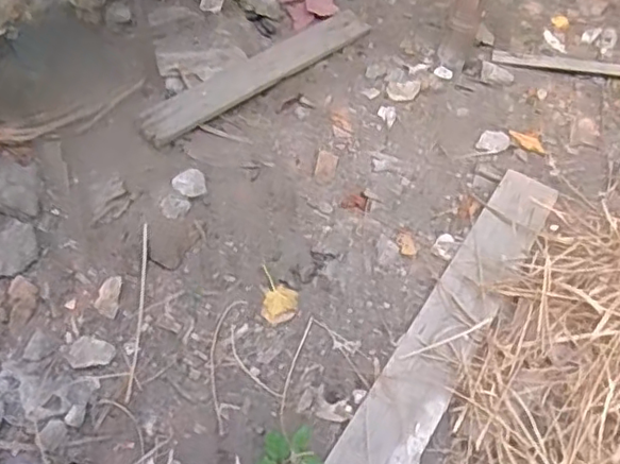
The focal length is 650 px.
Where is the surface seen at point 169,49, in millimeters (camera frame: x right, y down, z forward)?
(-294, -383, 1362)

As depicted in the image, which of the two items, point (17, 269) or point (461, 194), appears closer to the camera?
point (17, 269)

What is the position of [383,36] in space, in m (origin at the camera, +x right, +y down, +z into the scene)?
(0.165, -0.441, 1.468)

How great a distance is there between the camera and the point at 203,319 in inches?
42.42

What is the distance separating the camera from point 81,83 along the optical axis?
1.36 meters

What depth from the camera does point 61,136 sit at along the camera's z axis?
1.30m

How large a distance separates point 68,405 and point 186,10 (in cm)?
91.0

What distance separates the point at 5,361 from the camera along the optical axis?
39.94 inches

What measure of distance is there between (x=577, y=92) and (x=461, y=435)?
83.2cm

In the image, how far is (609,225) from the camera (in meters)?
1.17

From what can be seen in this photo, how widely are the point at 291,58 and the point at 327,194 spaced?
0.38m

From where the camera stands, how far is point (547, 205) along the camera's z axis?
120.3 centimetres

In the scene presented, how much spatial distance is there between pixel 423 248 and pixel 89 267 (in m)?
0.58

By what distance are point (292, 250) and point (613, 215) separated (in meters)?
0.59

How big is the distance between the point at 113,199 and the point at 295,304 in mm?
394

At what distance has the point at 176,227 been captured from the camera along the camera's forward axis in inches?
45.90

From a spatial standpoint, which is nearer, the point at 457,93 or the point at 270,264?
the point at 270,264

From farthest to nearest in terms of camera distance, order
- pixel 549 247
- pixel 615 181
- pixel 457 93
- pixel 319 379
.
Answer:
pixel 457 93 > pixel 615 181 > pixel 549 247 > pixel 319 379

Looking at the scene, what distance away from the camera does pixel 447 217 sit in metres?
1.22

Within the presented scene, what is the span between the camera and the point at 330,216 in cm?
119.5

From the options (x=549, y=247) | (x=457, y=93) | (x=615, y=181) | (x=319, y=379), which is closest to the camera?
(x=319, y=379)

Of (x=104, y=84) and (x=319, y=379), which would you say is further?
(x=104, y=84)

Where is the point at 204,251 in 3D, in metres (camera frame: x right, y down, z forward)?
(-0.187, 0.034, 1.157)
